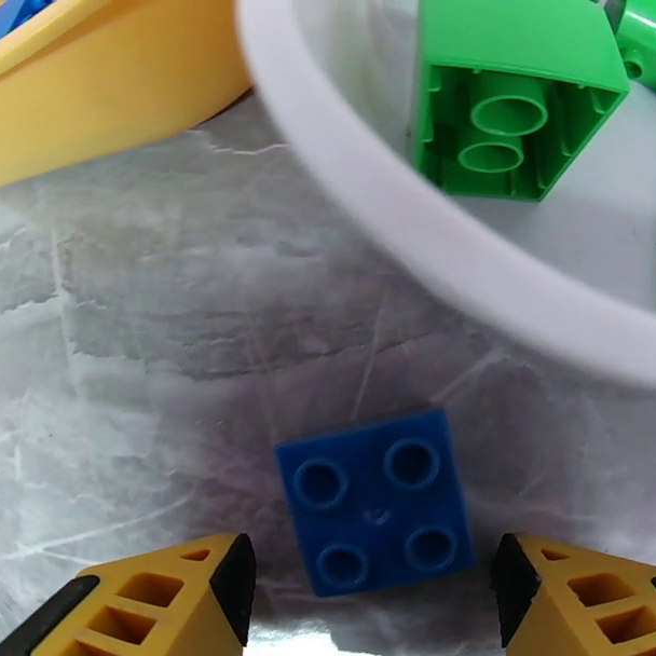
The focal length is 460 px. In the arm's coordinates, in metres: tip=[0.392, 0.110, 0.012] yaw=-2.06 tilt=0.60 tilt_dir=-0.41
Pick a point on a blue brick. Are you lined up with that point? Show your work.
Blue brick: pixel (374, 503)
Spot straight below the gripper: (380, 557)
Gap right in the image ≈ -0.001 m
Gap up in the image ≈ 0.017 m
Image right, in the arm's axes = (cos(yaw), sin(yaw)) = (cos(-2.06), sin(-2.06)) = (-0.470, -0.883)
Image up, in the arm's axes = (-sin(yaw), cos(yaw)) = (0.883, -0.470)
Move = gap right × image right + gap up × image up = -0.001 × (-0.470, -0.883) + 0.017 × (0.883, -0.470) = (0.015, -0.007) m
Goal = tip + move = (0.392, 0.110) + (0.015, -0.007) = (0.407, 0.103) m
Distance to move = √(0.015² + (-0.007)²) = 0.017 m
Lined up (within 0.02 m)? 0.017 < 0.02, so yes
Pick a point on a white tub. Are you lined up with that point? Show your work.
White tub: pixel (447, 260)
Spot straight below the gripper: (380, 557)
Gap right in the image ≈ 0.007 m
Gap up in the image ≈ 0.047 m
Image right, in the arm's axes = (cos(yaw), sin(yaw)) = (cos(-2.06), sin(-2.06)) = (-0.470, -0.883)
Image up, in the arm's axes = (-sin(yaw), cos(yaw)) = (0.883, -0.470)
Move = gap right × image right + gap up × image up = 0.007 × (-0.470, -0.883) + 0.047 × (0.883, -0.470) = (0.038, -0.028) m
Goal = tip + move = (0.392, 0.110) + (0.038, -0.028) = (0.430, 0.082) m
Distance to move = √(0.038² + (-0.028)²) = 0.047 m
Lined up (within 0.02 m)? 0.047 ≥ 0.02, so no
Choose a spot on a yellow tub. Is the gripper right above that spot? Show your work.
Yellow tub: pixel (90, 96)
Spot straight below the gripper: (380, 557)
Gap right in the image ≈ -0.058 m
Gap up in the image ≈ 0.095 m
Image right, in the arm's axes = (cos(yaw), sin(yaw)) = (cos(-2.06), sin(-2.06)) = (-0.470, -0.883)
Image up, in the arm's axes = (-sin(yaw), cos(yaw)) = (0.883, -0.470)
Move = gap right × image right + gap up × image up = -0.058 × (-0.470, -0.883) + 0.095 × (0.883, -0.470) = (0.111, 0.007) m
Goal = tip + move = (0.392, 0.110) + (0.111, 0.007) = (0.503, 0.117) m
Distance to move = √(0.111² + 0.007²) = 0.111 m
Lined up (within 0.02 m)? 0.111 ≥ 0.02, so no
